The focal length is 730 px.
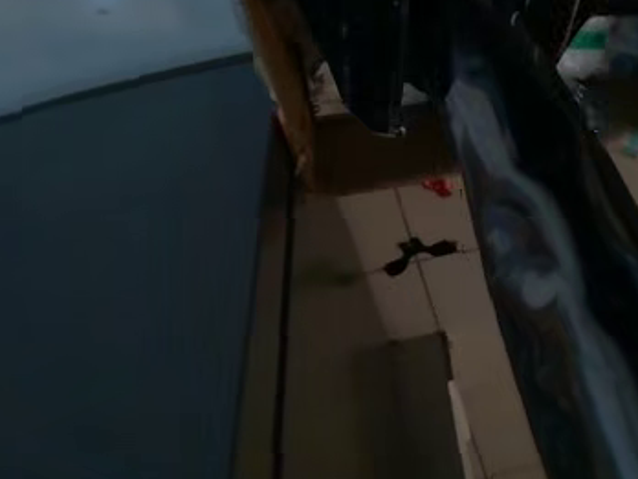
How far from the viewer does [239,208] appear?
0.496m

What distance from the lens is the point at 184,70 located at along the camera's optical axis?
2.363ft

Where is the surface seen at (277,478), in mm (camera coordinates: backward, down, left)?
(-396, 126, 22)

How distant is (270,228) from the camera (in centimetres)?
49.8

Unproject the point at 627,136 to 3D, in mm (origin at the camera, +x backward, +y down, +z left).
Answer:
(-568, -83, -249)

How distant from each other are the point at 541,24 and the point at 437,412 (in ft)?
2.798

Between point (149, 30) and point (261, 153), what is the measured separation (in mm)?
259

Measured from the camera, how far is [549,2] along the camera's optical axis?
2.97 inches

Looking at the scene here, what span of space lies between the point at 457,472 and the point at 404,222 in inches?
11.42

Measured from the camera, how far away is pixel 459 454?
844mm

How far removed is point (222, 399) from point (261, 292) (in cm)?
8.3

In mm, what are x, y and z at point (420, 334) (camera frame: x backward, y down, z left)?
(-977, 127, -136)

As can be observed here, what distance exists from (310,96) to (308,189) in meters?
0.112

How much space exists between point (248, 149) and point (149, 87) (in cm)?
21.8

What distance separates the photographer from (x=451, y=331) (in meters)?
0.975

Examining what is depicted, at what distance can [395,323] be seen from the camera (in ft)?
3.153

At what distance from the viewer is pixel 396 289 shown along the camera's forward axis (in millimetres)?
920

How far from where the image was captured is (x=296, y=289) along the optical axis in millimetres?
526
